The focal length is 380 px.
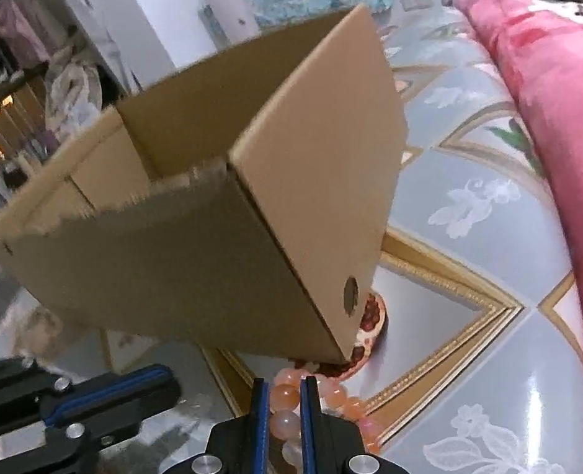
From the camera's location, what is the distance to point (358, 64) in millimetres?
196

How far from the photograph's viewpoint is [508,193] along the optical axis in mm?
193

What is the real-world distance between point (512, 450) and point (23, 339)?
427mm

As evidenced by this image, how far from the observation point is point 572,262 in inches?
6.54

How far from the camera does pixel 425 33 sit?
0.459m

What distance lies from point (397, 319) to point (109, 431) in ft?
0.447

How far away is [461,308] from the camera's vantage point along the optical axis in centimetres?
15.8

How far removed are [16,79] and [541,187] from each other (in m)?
2.608

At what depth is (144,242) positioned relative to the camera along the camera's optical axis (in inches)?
5.54

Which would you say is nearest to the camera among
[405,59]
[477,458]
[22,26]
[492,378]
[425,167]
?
[477,458]

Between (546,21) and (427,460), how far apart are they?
47.7 cm

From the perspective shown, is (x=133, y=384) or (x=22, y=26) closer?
(x=133, y=384)

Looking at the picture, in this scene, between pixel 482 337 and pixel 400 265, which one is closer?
pixel 482 337

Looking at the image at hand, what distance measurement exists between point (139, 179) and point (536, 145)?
0.394 m

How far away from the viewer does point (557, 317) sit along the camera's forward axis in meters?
0.134

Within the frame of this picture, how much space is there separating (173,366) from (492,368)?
0.174m

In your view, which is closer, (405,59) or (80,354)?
(80,354)

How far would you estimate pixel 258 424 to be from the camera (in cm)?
8.6

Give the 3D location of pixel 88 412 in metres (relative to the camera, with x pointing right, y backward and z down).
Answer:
(-0.079, -0.120, 0.065)

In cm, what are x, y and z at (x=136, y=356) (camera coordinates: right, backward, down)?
(-10.4, -22.9, 7.7)

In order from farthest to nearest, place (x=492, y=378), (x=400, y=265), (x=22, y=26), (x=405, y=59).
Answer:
(x=22, y=26) → (x=405, y=59) → (x=400, y=265) → (x=492, y=378)

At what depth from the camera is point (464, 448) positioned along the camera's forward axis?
0.112 meters

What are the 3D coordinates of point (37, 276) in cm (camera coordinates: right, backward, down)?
(-18.4, -23.1, 2.1)
